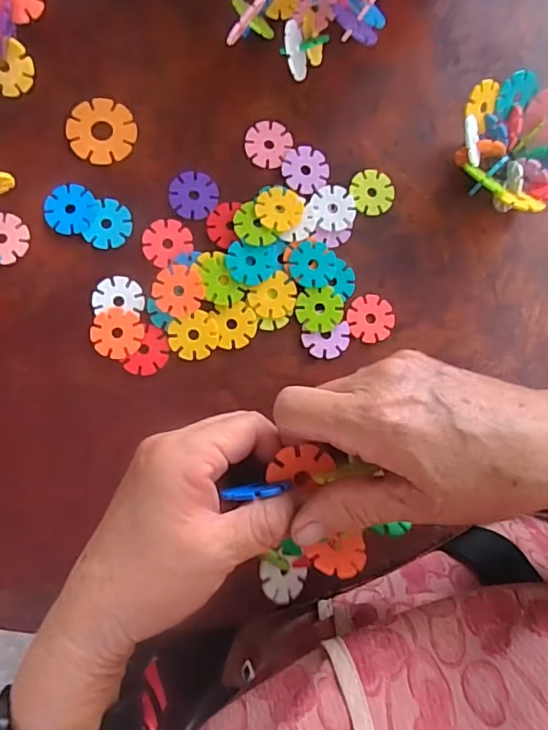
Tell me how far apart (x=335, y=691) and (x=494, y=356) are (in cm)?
24.2

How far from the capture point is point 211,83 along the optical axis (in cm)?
34.9

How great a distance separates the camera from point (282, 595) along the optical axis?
262mm

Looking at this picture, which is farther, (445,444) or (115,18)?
(115,18)

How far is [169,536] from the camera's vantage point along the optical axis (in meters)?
0.205

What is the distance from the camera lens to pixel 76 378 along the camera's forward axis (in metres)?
0.325

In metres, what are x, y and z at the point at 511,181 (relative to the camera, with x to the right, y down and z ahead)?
(0.159, -0.123, 0.348)

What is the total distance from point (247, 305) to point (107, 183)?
121 mm

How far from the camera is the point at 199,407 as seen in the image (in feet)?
1.096

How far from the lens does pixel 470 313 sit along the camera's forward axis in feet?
1.173

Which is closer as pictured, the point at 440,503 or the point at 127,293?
the point at 440,503

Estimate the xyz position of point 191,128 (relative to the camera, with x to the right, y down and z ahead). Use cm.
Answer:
(-5.5, -15.7, 34.6)

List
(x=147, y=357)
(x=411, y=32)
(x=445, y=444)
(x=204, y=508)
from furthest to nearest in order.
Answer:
1. (x=411, y=32)
2. (x=147, y=357)
3. (x=204, y=508)
4. (x=445, y=444)

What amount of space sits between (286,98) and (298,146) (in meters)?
0.036

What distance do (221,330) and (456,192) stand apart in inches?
7.54

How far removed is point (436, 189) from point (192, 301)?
0.189m

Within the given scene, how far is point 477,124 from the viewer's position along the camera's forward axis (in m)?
0.341

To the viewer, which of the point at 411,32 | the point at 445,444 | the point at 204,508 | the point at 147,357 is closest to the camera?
the point at 445,444

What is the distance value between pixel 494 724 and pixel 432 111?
1.191 feet

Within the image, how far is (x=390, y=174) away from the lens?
0.361 meters

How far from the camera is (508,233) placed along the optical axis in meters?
0.369

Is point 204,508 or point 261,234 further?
point 261,234

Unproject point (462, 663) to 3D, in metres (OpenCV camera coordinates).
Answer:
(0.077, 0.123, 0.214)
